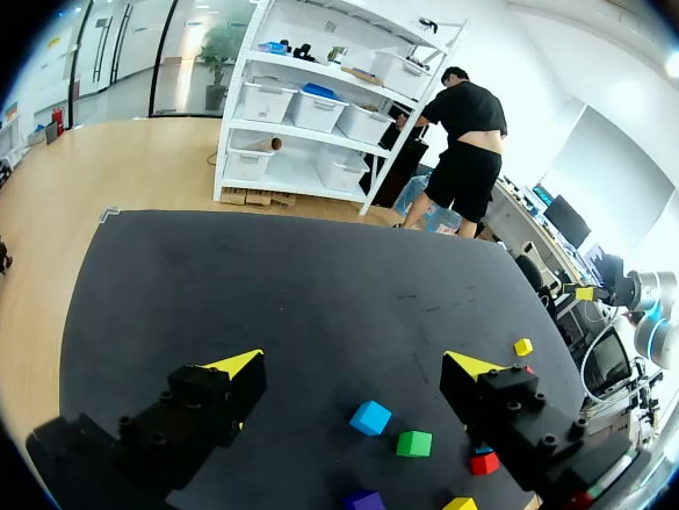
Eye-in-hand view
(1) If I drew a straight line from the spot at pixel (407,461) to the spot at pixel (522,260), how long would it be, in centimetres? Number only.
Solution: 168.5
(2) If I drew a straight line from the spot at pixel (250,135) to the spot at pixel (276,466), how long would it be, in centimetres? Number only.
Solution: 165.8
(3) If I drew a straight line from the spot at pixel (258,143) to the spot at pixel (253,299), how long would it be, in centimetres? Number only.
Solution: 135.0
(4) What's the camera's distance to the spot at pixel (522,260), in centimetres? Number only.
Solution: 136.7
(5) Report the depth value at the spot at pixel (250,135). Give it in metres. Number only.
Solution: 1.390
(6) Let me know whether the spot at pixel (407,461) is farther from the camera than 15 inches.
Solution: Nope
